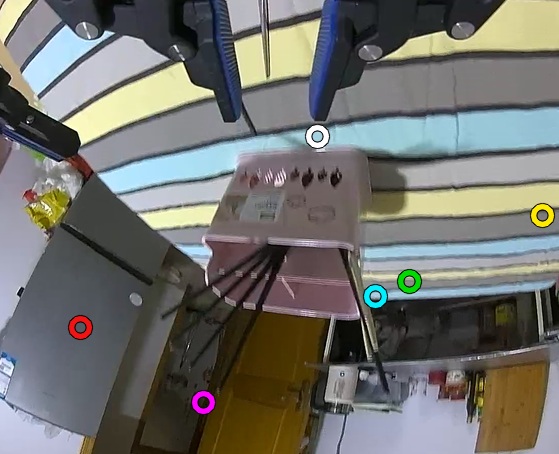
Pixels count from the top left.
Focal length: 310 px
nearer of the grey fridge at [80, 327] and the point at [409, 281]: The point at [409, 281]
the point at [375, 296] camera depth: 61.4cm
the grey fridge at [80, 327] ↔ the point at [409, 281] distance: 114.7cm
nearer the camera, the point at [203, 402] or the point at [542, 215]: The point at [542, 215]
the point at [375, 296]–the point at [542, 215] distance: 38.2cm
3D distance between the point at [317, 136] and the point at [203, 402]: 383.7cm
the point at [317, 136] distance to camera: 29.0cm
